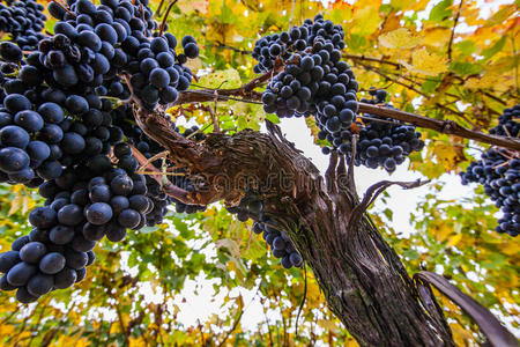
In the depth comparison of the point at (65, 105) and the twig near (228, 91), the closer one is the point at (65, 105).
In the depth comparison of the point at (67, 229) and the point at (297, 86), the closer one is the point at (67, 229).
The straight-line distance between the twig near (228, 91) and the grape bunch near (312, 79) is 0.13 m.
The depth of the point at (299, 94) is 0.41 m.
